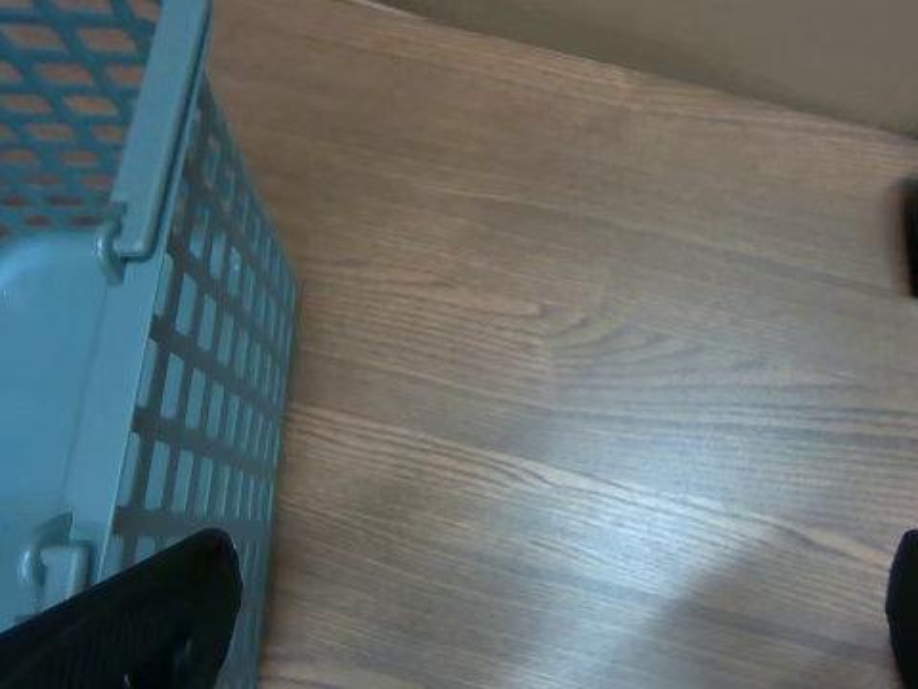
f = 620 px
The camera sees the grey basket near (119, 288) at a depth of 21 centimeters.
